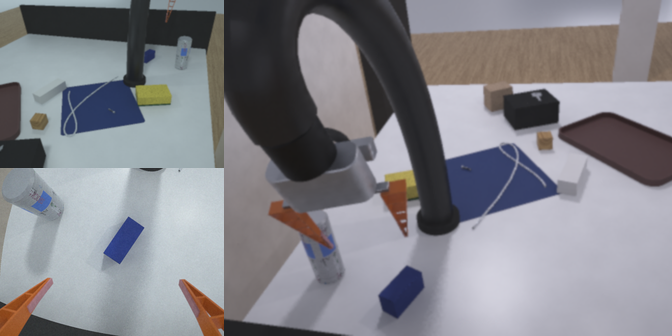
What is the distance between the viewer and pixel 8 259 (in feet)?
0.927

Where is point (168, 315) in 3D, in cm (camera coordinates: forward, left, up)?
(28.5, -11.7, -13.5)

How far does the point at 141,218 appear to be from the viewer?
0.929ft

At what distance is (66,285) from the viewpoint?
28.4 cm

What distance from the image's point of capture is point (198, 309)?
7.3cm

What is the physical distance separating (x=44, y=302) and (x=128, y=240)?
0.699ft

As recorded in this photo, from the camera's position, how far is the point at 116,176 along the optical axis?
0.925 ft

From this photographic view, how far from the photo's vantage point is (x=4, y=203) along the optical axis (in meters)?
0.469

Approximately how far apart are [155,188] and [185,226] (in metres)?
0.099

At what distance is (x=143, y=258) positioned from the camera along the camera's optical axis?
28.4 centimetres

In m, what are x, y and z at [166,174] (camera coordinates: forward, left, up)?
(0.282, -0.113, 0.167)

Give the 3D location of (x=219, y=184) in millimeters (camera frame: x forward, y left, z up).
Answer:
(283, -260, 170)

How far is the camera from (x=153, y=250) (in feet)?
0.931

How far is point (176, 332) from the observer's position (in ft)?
0.939

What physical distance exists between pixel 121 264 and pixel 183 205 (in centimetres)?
17.9
